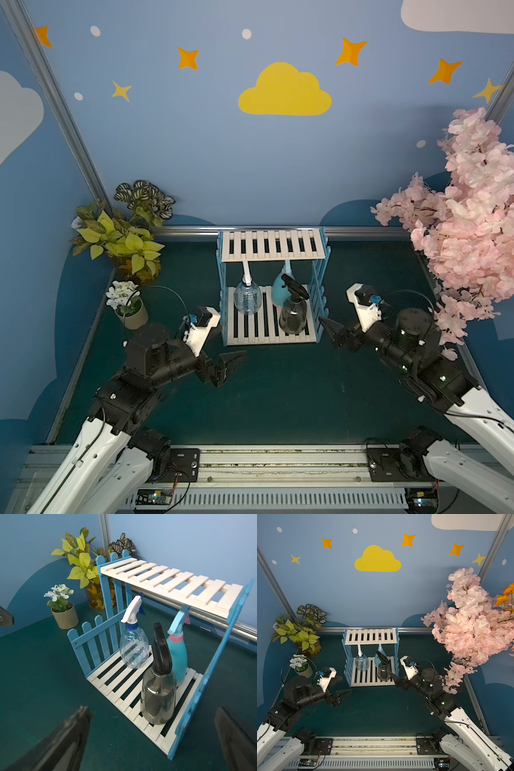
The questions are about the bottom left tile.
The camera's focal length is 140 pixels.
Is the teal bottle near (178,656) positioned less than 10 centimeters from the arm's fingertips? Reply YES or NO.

NO

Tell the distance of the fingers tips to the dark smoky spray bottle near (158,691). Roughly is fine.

around 8 inches

